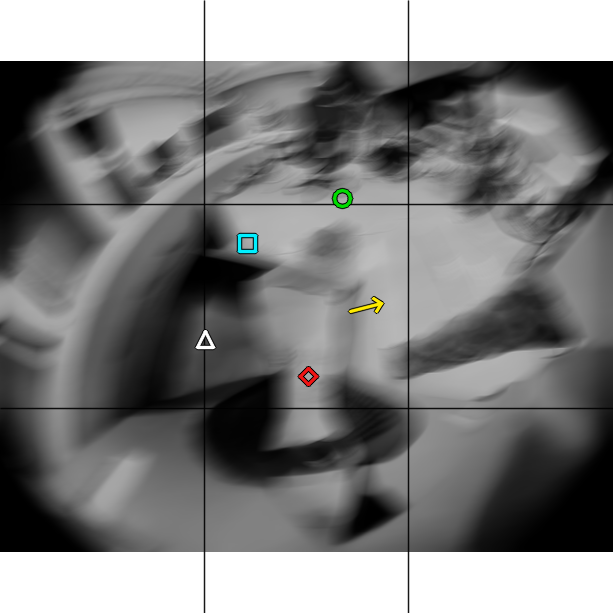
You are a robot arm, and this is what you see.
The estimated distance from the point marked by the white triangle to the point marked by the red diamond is 4.8 in.
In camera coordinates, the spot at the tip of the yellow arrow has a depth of 5.0 in.
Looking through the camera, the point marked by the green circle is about 55.9 in away.
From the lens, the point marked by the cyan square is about 46.7 in away.
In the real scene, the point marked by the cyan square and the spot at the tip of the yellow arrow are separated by 52.2 in, point to point.
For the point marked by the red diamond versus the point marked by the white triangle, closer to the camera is the point marked by the red diamond.
